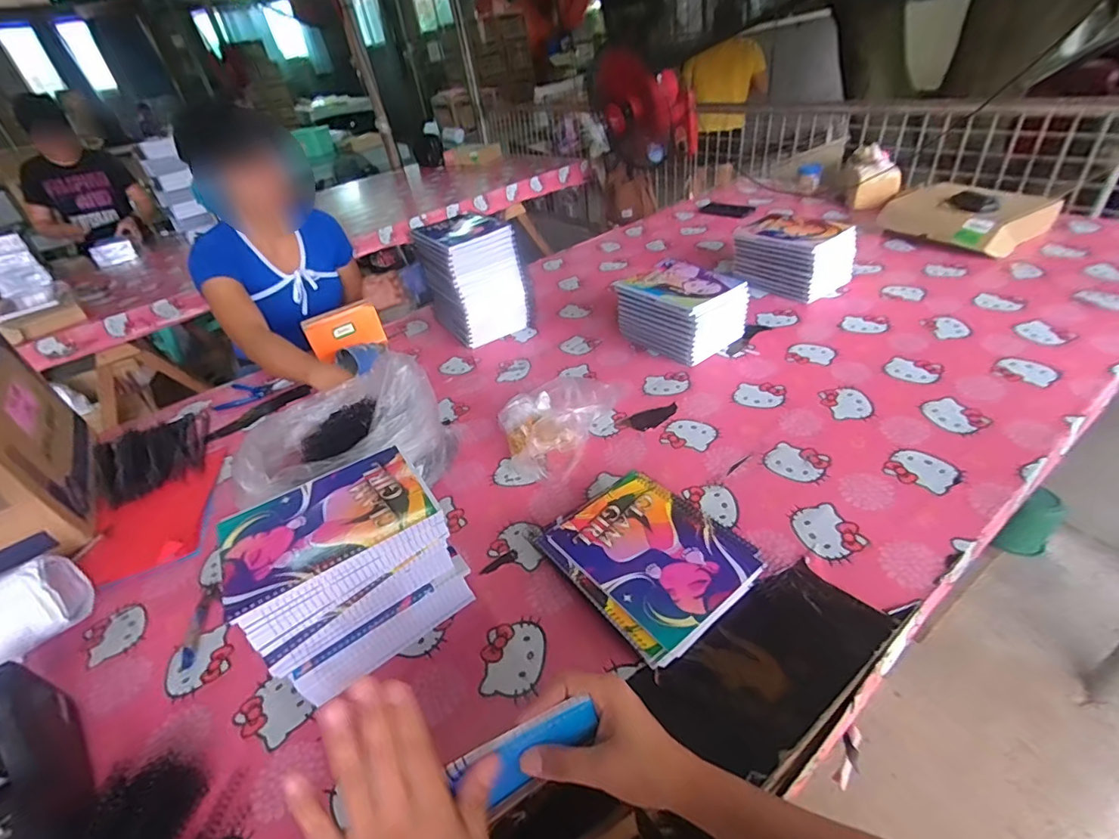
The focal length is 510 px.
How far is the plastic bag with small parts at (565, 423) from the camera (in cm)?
81.7
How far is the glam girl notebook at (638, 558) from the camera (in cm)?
58.2
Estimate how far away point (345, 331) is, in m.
1.124
